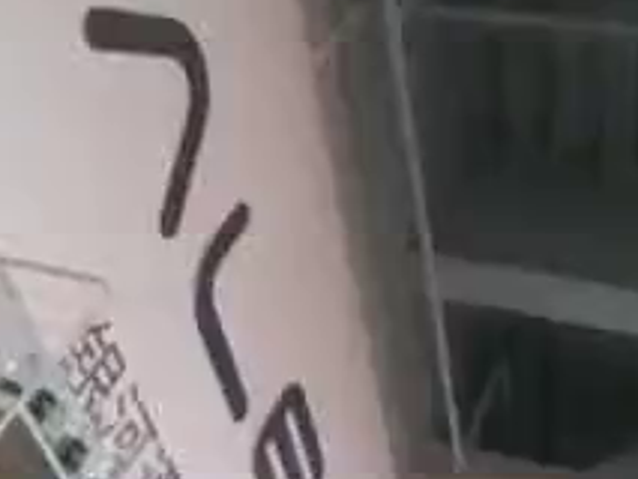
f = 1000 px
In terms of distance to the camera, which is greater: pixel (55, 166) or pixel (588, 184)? pixel (588, 184)
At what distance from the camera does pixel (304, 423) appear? approx. 4.01 m
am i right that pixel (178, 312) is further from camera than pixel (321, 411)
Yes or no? no
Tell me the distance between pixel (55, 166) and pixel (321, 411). approx. 2.02 m
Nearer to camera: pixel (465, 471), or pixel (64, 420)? pixel (64, 420)
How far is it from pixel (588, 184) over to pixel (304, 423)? approx. 1.70 m
